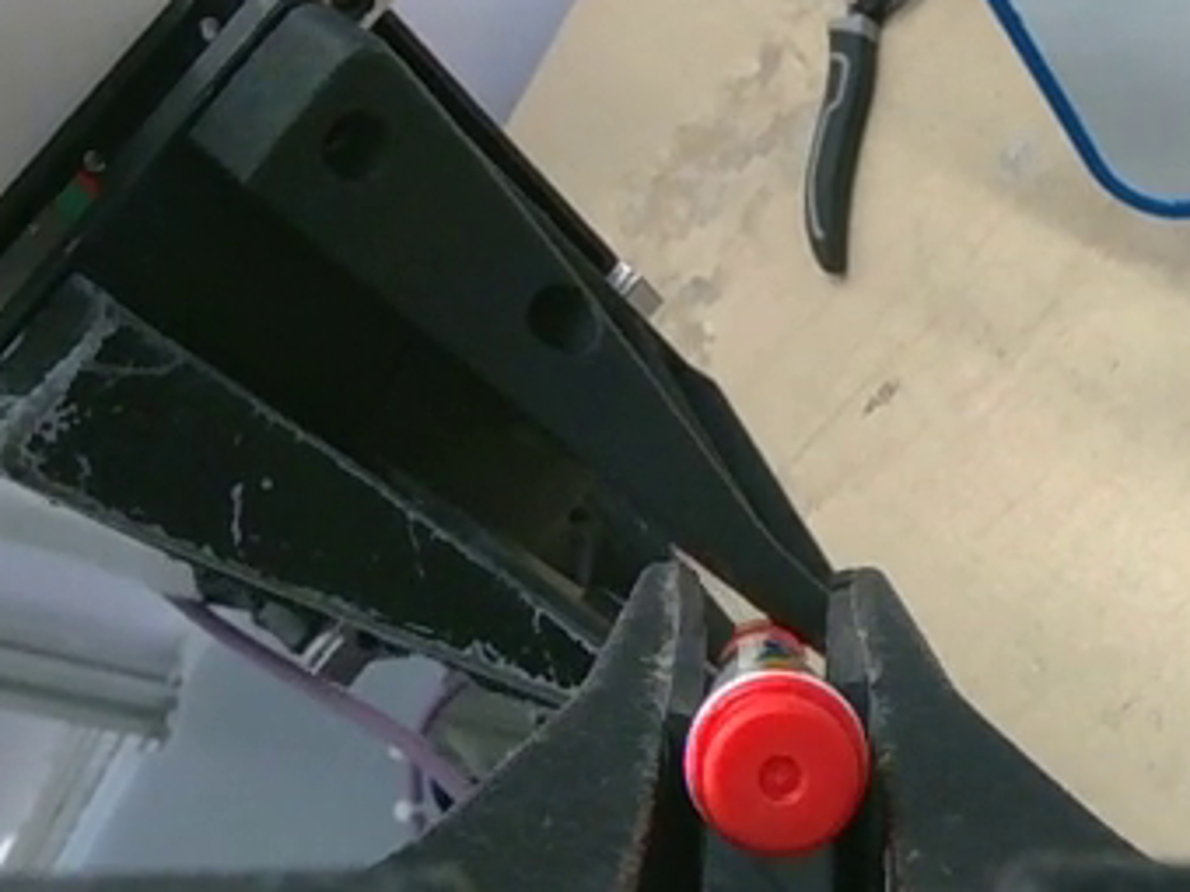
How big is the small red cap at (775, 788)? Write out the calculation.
True size ≈ 1.1 cm
Endpoints: (775, 673), (775, 855)
Size in the image = 855 - 673 = 182 px
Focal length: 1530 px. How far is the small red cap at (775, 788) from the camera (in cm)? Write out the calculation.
Depth = focal length · true size / size in the image = 1530 · 1.1 / 182 = 9.2 cm
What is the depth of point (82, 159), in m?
0.169
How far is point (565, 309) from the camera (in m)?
0.183
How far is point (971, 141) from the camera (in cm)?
49.8
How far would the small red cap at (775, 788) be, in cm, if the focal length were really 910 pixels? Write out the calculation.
Depth = focal length · true size / size in the image = 910 · 1.1 / 182 = 5.5 cm
